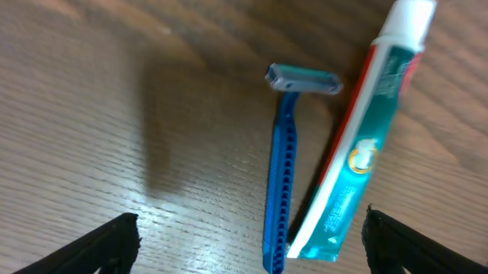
In a left-right flipped copy of this picture, which side would the blue razor at 281,183 be on relative to the teal toothpaste tube at 358,152, left or right? right
If a curtain were drawn across the photo starting from the left edge, would the teal toothpaste tube at 358,152 be hidden before the centre is? no
